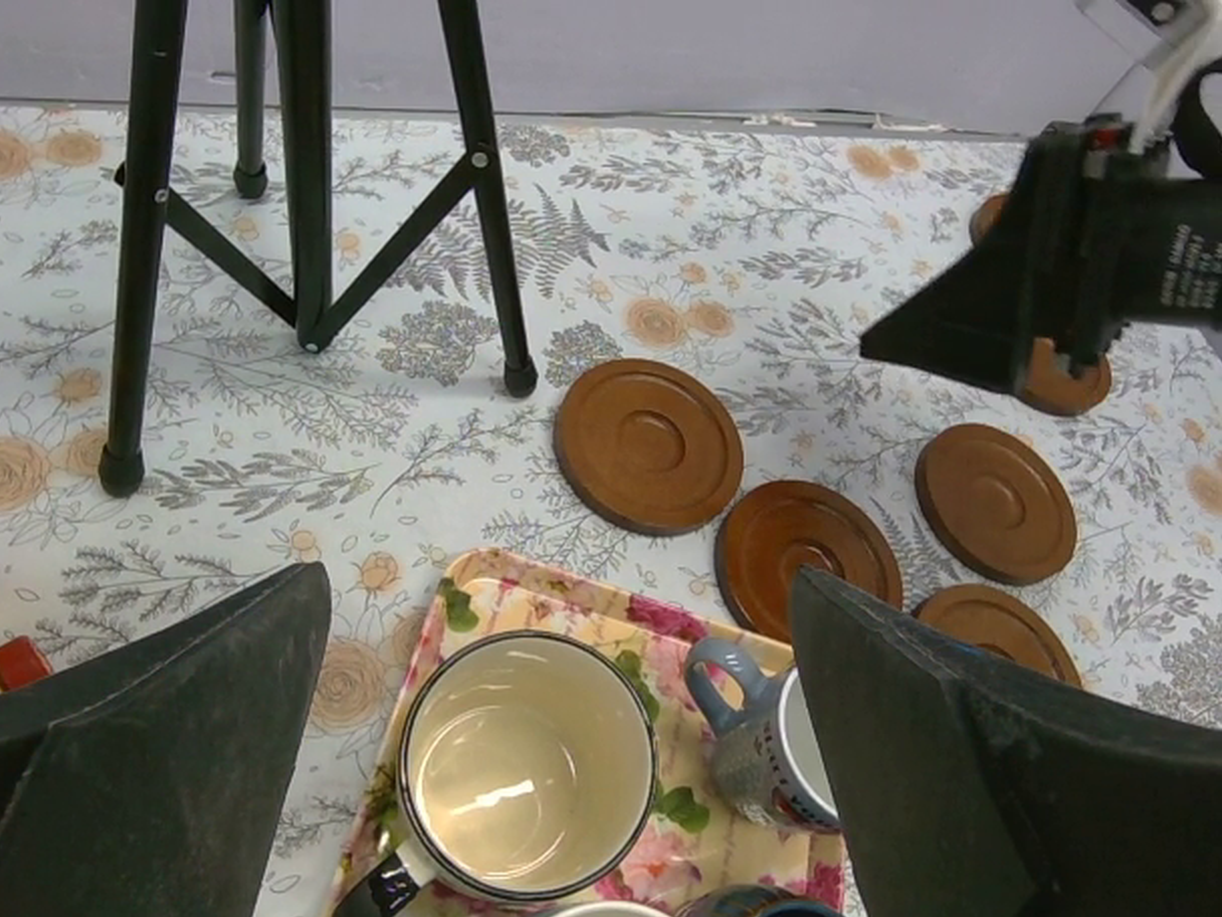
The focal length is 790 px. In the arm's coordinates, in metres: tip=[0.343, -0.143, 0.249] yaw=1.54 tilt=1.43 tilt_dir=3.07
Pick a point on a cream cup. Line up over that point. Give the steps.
Cream cup: pixel (527, 765)
Where the gripper would land: (422, 790)
Gap right in the picture ≈ 0.045 m
Gap up in the picture ≈ 0.013 m
Picture right, in the arm's axes = (cos(yaw), sin(yaw)) = (cos(1.54), sin(1.54)) = (0.031, 1.000)
Picture up, in the arm's axes = (-sin(yaw), cos(yaw)) = (-1.000, 0.031)
Move = gap right × picture right + gap up × picture up = 0.045 × (0.031, 1.000) + 0.013 × (-1.000, 0.031) = (-0.012, 0.045) m
Target = tip + move = (0.343, -0.143) + (-0.012, 0.045) = (0.331, -0.098) m
Distance to move = √((-0.012)² + 0.045²) = 0.047 m
Already lined up (within 0.02 m)? 0.047 ≥ 0.02, so no
